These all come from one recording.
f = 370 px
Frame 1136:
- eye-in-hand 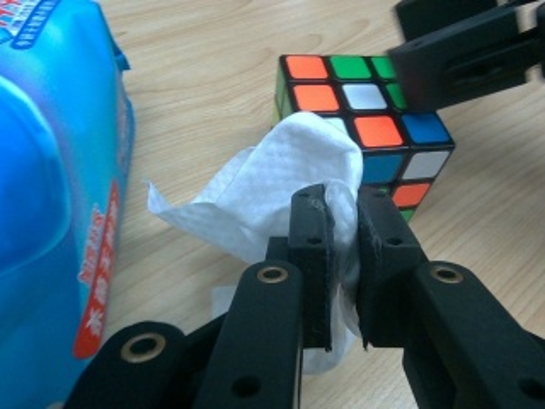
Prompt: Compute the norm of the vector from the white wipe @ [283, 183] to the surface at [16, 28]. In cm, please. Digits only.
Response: 10.4

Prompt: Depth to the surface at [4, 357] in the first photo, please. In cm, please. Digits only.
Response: 8.0

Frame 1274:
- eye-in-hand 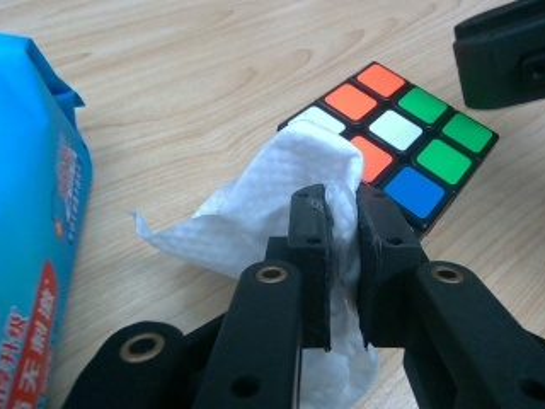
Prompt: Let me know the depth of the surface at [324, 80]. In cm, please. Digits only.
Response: 22.1

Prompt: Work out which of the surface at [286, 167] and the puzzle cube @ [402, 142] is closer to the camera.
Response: surface at [286, 167]

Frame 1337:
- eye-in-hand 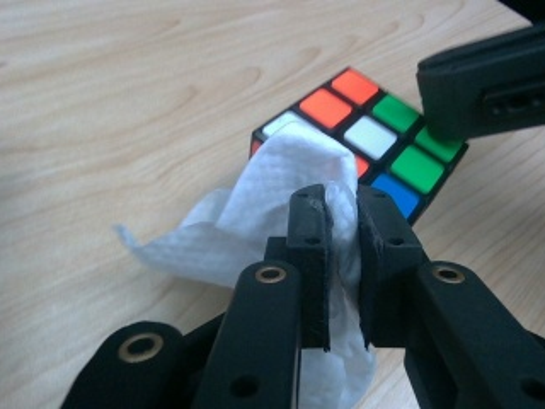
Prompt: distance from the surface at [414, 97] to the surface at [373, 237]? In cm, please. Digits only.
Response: 18.4

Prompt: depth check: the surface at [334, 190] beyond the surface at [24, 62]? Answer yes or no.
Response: no

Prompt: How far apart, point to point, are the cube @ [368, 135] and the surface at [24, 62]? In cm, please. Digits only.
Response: 18.7

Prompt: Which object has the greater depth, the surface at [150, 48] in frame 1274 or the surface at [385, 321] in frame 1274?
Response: surface at [150, 48] in frame 1274

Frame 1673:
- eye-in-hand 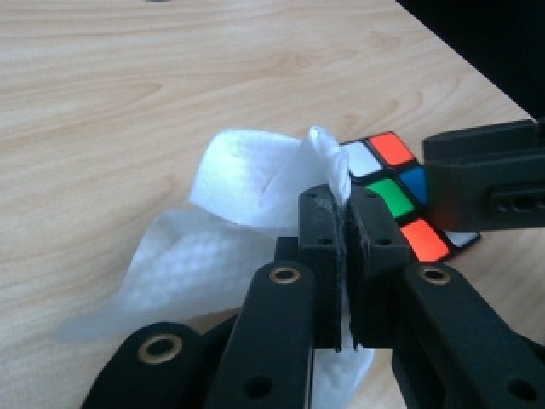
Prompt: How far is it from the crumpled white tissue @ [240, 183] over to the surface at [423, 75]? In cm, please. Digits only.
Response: 25.8

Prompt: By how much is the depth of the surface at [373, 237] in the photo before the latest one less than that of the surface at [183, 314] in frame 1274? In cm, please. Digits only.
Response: 6.3

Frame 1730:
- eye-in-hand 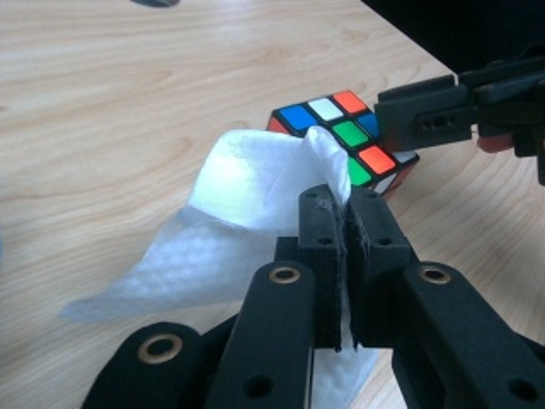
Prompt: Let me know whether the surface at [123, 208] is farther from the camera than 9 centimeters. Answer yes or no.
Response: yes

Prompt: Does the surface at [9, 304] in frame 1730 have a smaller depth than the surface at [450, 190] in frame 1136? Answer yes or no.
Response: yes

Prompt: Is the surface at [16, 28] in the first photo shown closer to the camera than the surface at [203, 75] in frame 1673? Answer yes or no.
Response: yes

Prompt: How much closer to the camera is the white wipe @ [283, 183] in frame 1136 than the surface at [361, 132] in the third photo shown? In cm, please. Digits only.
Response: 2.6

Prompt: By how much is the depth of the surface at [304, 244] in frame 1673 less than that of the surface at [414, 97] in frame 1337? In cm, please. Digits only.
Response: 15.3

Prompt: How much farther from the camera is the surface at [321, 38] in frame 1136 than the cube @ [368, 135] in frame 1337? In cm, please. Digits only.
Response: 14.1

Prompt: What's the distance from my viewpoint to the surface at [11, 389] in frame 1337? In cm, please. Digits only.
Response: 12.0

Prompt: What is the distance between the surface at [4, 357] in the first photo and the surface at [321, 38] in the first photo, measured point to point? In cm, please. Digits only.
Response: 25.2

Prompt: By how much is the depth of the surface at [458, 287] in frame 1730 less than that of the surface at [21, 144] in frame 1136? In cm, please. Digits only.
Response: 3.6

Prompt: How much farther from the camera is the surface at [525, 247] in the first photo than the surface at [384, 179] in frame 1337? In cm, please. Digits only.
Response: 5.6

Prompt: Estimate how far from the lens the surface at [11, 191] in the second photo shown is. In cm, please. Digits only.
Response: 10.4

